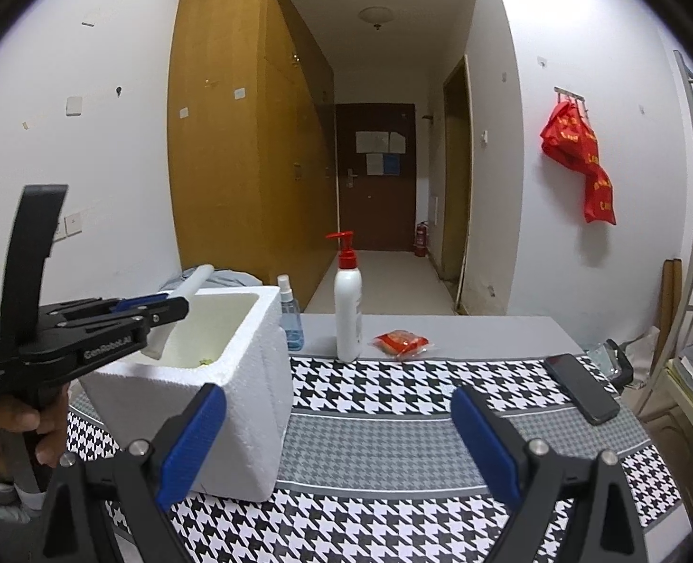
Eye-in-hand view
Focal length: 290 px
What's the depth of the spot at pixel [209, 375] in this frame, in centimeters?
The spot at pixel [209, 375] is at a depth of 17.0cm.
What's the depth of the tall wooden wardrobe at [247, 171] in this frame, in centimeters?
The tall wooden wardrobe at [247, 171] is at a depth of 135.0cm.
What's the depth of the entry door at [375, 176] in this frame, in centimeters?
The entry door at [375, 176] is at a depth of 368.5cm.
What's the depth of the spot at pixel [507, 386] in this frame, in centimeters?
The spot at pixel [507, 386] is at a depth of 36.9cm.
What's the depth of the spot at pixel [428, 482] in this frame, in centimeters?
The spot at pixel [428, 482] is at a depth of 23.9cm.
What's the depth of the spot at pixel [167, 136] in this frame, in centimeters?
The spot at pixel [167, 136] is at a depth of 130.2cm.
